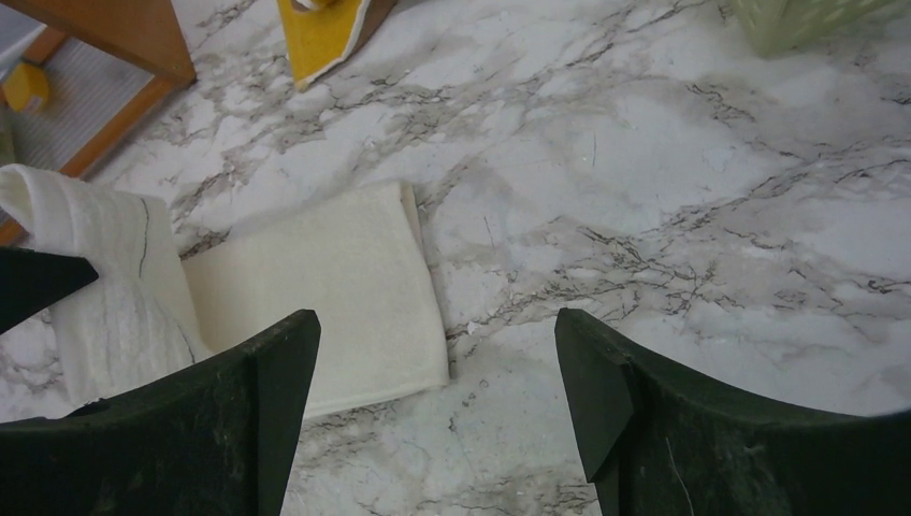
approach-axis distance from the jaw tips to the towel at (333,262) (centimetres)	14.0
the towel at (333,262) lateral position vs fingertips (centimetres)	8.5 to the left
